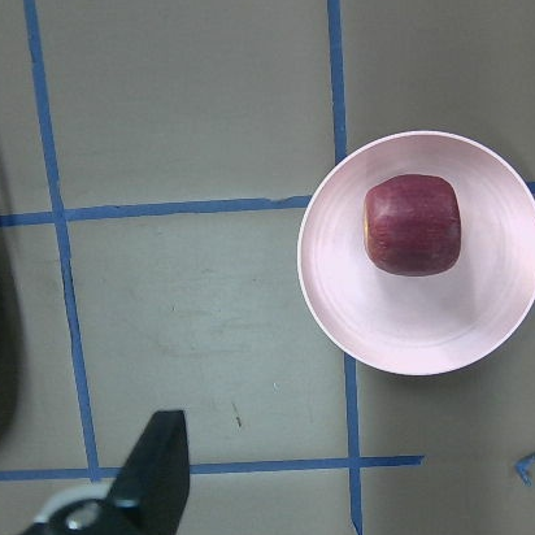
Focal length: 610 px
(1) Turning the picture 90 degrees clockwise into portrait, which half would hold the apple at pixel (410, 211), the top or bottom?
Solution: bottom
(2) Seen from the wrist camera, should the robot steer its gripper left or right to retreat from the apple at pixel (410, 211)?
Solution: left
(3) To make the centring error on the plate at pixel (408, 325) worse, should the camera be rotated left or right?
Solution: left
